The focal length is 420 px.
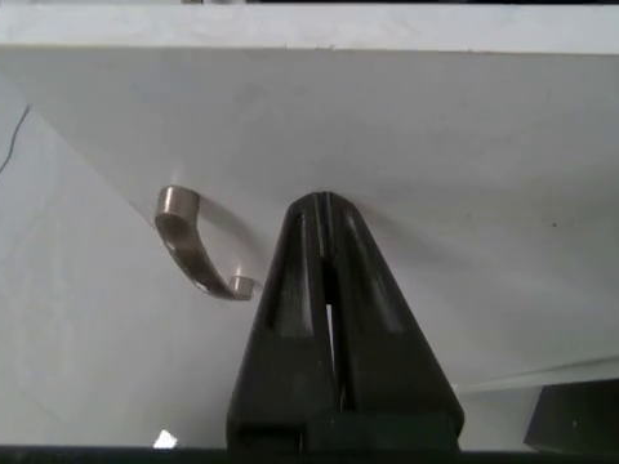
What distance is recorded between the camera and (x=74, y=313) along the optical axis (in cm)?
97.0

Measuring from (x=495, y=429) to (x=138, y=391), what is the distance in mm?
728

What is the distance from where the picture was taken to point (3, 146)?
3.751 feet

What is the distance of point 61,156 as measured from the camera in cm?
111.2

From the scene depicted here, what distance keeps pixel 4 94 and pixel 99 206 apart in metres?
0.52

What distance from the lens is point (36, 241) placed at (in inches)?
40.88

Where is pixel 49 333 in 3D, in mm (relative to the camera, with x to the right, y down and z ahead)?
(-606, 235, 962)

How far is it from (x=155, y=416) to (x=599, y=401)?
0.80m

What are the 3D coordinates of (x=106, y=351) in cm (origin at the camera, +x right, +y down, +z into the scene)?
(-45.9, 26.8, 93.7)

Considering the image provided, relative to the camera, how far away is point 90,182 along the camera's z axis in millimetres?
1077

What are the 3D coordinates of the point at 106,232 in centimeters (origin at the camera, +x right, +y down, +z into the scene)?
(-50.4, 0.0, 102.8)

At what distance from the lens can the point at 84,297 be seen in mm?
981

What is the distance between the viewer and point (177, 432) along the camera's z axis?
2.865 ft

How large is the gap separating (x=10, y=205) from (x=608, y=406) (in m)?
1.33

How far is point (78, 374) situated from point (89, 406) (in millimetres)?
77

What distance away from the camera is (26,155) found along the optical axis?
1126 mm

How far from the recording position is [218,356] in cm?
91.1

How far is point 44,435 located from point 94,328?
0.24 m
